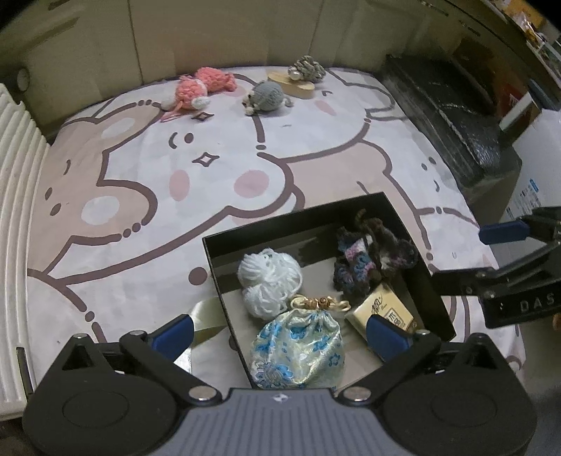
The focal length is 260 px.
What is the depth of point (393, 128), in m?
0.405
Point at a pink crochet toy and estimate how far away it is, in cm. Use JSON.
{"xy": [203, 88], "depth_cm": 33.9}
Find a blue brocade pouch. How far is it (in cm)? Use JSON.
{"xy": [298, 351], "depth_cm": 22.1}
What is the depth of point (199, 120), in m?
0.342
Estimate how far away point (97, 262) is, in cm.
25.5
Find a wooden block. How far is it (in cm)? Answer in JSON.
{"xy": [291, 84], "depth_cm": 38.7}
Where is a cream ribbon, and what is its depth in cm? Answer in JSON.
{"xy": [207, 312], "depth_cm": 24.6}
